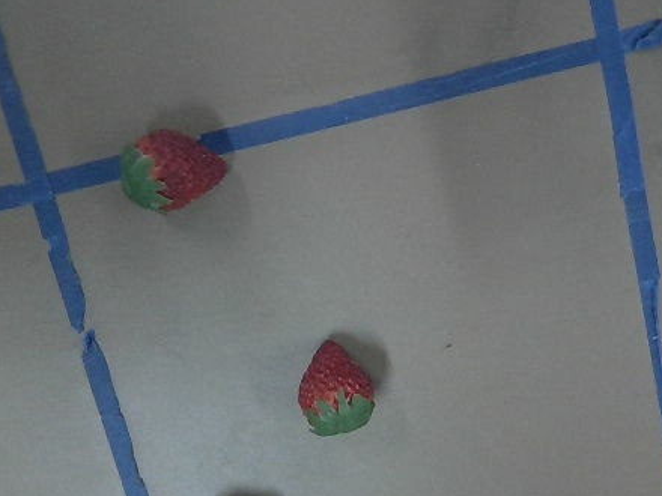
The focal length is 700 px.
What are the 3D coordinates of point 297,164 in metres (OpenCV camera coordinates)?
(-0.014, -0.035, 0.297)

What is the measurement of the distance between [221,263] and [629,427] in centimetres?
19.7

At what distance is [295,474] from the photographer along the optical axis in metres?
0.315

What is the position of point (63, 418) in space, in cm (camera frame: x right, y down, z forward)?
(-11.7, 7.5, 31.5)

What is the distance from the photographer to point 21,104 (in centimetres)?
29.8

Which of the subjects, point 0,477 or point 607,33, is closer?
point 607,33

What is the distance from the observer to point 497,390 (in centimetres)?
30.6

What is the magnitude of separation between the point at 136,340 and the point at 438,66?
6.84 inches

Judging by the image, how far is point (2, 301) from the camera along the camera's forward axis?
0.309 metres

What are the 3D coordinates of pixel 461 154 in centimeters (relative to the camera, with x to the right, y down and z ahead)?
(5.5, -4.0, 29.3)

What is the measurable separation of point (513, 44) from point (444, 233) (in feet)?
0.272

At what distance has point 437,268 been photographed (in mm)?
300

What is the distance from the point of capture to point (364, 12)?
0.943 feet

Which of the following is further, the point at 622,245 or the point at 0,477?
the point at 0,477

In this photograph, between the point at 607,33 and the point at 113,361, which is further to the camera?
the point at 113,361

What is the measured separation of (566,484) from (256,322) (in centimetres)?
16.0

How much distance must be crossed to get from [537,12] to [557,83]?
30 millimetres

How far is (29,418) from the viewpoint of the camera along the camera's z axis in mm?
315

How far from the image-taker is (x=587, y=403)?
1.001ft

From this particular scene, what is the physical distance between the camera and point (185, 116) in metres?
0.296

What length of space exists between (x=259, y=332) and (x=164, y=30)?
0.131m
